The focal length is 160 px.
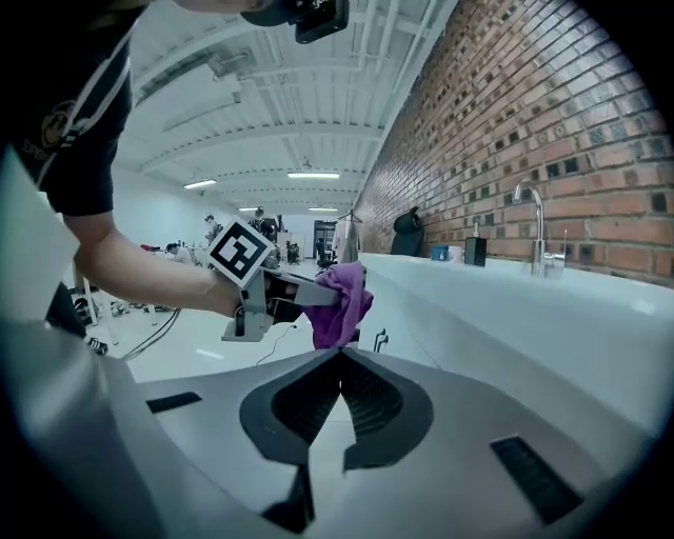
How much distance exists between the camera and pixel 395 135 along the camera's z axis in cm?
152.6

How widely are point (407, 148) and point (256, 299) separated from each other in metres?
1.772

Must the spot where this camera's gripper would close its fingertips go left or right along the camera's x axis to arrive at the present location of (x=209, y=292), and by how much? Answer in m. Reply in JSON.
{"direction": "left", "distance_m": 0.167}

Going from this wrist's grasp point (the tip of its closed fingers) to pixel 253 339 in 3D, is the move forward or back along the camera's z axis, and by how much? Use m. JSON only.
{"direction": "forward", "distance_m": 0.093}

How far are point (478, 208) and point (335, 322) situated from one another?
79.4 cm

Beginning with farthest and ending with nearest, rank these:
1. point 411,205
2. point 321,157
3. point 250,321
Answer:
point 321,157
point 411,205
point 250,321

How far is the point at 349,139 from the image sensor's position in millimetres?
2508

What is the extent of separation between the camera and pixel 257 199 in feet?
16.904

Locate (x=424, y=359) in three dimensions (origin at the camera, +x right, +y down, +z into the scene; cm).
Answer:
(13.9, 14.7, 22.3)

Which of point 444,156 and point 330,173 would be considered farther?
point 330,173

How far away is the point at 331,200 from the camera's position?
16.898 feet

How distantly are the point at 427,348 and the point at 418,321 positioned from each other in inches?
2.07

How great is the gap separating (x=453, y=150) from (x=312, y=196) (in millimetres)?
5026

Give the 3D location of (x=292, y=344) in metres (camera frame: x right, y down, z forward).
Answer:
(-0.404, 0.640, 1.257)

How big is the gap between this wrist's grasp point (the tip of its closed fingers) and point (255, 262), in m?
0.129

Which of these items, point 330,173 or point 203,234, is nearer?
point 330,173

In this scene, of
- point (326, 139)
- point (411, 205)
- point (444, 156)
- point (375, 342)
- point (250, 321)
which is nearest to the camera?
point (250, 321)

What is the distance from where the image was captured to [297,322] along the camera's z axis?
1692 mm

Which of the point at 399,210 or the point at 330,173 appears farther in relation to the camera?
the point at 330,173

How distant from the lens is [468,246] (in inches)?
21.01

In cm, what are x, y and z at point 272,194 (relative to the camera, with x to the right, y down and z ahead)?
(-238.5, -267.4, 508.9)

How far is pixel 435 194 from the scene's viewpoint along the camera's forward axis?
0.894 meters

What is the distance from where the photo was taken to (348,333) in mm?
216

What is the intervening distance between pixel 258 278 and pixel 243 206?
6.681 metres

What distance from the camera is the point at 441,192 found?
0.826 m

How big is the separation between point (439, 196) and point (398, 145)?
1.105 meters

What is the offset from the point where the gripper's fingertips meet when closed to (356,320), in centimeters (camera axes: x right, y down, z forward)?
(3.1, 2.0, 11.6)
